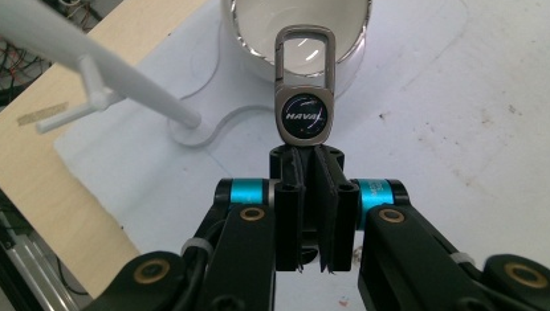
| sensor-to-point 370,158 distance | 321 millimeters |
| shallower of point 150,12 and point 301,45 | Point 301,45 |
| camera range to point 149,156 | 331 millimeters |
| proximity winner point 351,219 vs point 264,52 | Point 351,219 |
